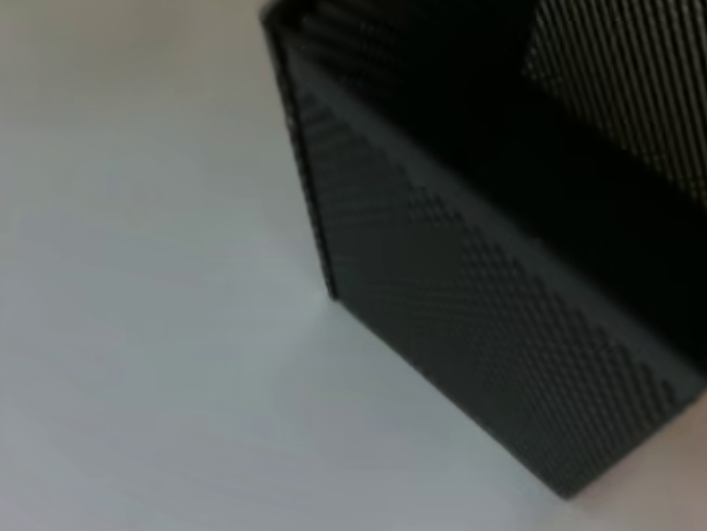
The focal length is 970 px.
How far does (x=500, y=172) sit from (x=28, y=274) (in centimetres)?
11.5

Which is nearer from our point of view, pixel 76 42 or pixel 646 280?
pixel 646 280

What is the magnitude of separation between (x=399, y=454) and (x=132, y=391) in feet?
0.206

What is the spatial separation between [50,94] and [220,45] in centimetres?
4.5

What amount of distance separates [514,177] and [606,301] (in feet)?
0.386

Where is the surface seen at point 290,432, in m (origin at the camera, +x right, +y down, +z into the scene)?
(-0.014, 0.037, 0.216)

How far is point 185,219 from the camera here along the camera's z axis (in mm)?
236

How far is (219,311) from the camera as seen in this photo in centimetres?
22.7

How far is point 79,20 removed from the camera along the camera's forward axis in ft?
0.844

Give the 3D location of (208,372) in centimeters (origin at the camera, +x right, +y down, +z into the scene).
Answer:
(-3.3, 2.5, 22.2)

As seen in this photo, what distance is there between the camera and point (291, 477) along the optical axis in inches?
8.37

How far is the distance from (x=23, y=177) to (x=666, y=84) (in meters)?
0.151

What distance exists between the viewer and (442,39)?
17.8cm

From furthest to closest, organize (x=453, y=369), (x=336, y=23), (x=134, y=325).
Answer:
1. (x=134, y=325)
2. (x=453, y=369)
3. (x=336, y=23)

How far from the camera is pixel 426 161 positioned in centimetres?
12.1

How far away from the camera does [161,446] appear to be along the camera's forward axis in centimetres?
21.6

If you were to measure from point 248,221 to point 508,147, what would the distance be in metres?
0.064

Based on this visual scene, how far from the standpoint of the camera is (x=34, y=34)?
25.6cm

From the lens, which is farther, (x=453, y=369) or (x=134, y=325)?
(x=134, y=325)

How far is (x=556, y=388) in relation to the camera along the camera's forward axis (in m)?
0.153

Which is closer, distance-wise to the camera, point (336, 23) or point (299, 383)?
point (336, 23)

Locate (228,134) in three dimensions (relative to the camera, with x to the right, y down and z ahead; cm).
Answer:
(-3.1, -3.3, 24.3)

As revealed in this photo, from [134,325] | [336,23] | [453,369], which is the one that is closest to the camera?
[336,23]
